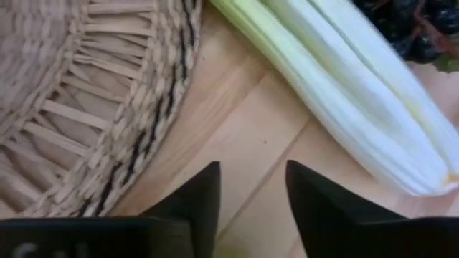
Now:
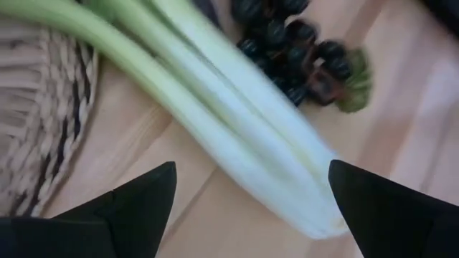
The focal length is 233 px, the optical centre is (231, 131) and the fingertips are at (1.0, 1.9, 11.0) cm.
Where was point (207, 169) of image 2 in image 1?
[300, 120]
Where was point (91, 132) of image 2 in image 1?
[194, 78]
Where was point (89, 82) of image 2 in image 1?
[193, 29]
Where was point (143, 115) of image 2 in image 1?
[241, 63]
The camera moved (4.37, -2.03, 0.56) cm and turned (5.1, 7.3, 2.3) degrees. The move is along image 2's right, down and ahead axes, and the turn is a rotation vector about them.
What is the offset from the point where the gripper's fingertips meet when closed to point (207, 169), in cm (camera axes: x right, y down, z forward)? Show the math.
Match in image 1: (300, 120)
Lens distortion: small
Corrected for the turn = (300, 120) rotated by (-5.1, -7.3, -2.3) degrees = (269, 139)
Disparity in x = 269 - 207 = 62 px
Pixels from centre = 269 - 231 = 38 px
Depth = (focal length * move right - pixels from centre * move ahead) / disparity = (233 * 4.37 - 38 * 0.56) / 62 = (1018.21 - 21.28) / 62 = 996.93 / 62 = 16.1 cm
Right of the camera = (x - centre x) * depth / focal length = (207 - 231) * 16.1 / 233 = -1.7 cm
Down from the camera = (y - centre y) * depth / focal length = (169 - 131) * 16.1 / 233 = 2.6 cm
Offset = (right, down, depth) - fingertips = (-1.7, 2.6, 16.1) - (1.0, 1.9, 11.0) = (-2.7, 0.7, 5.1) cm
Would closing now pinch that exact spot? no
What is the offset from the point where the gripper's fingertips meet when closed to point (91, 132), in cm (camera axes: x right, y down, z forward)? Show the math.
Match in image 1: (194, 78)
Lens distortion: small
Corrected for the turn = (194, 78) rotated by (-5.1, -7.3, -2.3) degrees = (162, 100)
Disparity in x = 162 - 91 = 71 px
Pixels from centre = 162 - 231 = -69 px
Depth = (focal length * move right - pixels from centre * move ahead) / disparity = (233 * 4.37 - (-69) * 0.56) / 71 = (1018.21 - (-38.64)) / 71 = 1056.85 / 71 = 14.9 cm
Right of the camera ~ -9.1 cm
Down from the camera ~ 0.1 cm
Offset = (right, down, depth) - fingertips = (-9.1, 0.1, 14.9) - (1.0, 1.9, 11.0) = (-10.1, -1.8, 3.9) cm
Would closing now pinch that exact spot? no
